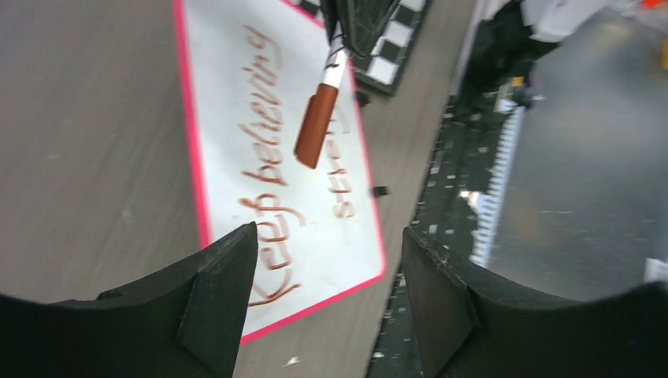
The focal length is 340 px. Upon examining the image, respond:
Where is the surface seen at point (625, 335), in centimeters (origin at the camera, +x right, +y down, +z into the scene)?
(3.4, 1.7, 3.9)

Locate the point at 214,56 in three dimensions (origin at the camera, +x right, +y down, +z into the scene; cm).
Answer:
(-10.3, -11.6, 29.3)

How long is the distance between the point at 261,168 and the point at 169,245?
0.739ft

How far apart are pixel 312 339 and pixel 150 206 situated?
283mm

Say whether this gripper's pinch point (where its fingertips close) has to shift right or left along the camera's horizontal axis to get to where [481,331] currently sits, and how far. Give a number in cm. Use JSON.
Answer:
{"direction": "right", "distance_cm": 3.2}

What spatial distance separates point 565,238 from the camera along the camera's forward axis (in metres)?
0.55

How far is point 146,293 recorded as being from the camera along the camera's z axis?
7.3cm

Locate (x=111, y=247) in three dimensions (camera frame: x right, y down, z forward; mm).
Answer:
(-289, 74, 439)

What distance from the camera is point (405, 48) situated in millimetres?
539

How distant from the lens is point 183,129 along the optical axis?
47.9cm

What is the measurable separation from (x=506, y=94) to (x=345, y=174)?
13.53 inches

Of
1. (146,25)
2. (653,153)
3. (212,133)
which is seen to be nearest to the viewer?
(212,133)

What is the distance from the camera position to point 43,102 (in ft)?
1.48

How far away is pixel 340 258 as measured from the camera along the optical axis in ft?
1.27

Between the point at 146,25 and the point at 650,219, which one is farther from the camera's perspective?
the point at 650,219

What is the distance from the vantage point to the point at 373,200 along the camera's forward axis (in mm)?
484

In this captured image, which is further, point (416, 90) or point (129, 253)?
point (416, 90)

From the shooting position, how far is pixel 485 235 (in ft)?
1.74

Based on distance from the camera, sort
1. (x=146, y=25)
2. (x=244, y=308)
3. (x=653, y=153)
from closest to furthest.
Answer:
1. (x=244, y=308)
2. (x=146, y=25)
3. (x=653, y=153)

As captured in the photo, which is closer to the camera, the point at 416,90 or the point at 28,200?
the point at 28,200

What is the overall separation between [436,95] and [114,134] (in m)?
0.48

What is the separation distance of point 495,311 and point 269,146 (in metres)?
0.29

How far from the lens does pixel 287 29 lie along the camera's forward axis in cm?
39.2

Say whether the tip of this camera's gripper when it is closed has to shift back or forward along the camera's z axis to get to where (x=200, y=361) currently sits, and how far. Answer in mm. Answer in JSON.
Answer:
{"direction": "back", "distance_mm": 65}

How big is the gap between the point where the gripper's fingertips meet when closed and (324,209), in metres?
0.23

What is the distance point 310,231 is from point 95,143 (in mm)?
332

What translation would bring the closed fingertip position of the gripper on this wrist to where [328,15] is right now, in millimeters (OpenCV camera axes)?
(0, -105, 19)
